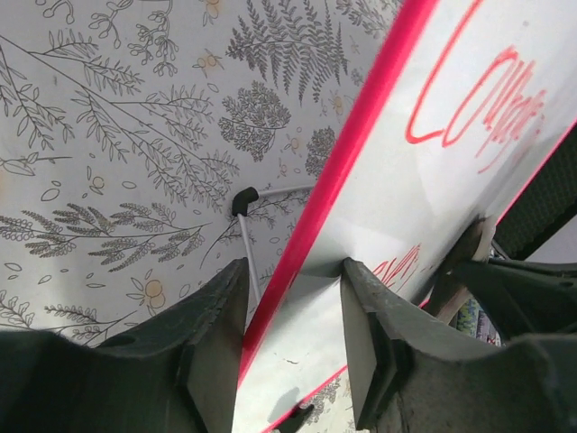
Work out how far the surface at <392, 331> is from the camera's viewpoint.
8.2 cm
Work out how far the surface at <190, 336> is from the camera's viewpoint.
7.9 cm
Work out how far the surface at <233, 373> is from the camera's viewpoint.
12.2 cm
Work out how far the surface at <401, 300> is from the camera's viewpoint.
10.2 cm
